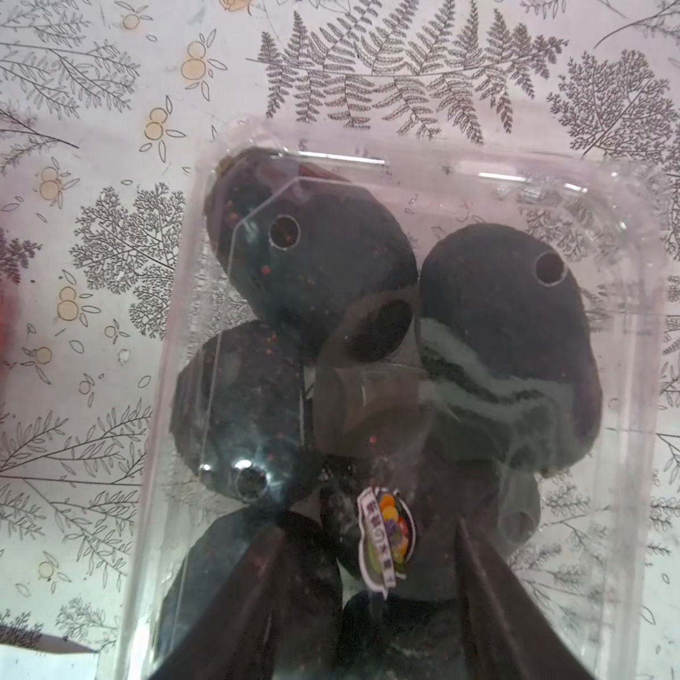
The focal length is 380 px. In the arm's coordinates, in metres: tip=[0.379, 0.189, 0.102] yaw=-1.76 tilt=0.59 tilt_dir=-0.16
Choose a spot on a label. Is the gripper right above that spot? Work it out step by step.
Label: pixel (385, 545)
Going straight down, the gripper lands at: (368, 545)
Offset right in the picture ~ 0.005 m
Offset up in the picture ~ 0.001 m
Picture right, in the arm's axes = (cos(yaw), sin(yaw)) = (cos(-1.76), sin(-1.76)) = (-0.188, -0.982)
Picture up, in the arm's axes = (-sin(yaw), cos(yaw)) = (0.982, -0.188)
Move = offset right * picture right + offset up * picture up = 0.005 * (-0.188, -0.982) + 0.001 * (0.982, -0.188) = (0.000, -0.005) m
New position = tip + move = (0.379, 0.189) + (0.000, -0.005) = (0.379, 0.184) m
Length of the move = sqrt(0.000**2 + (-0.005)**2) = 0.005 m
Lined up (within 0.02 m)? 0.005 < 0.02, so yes
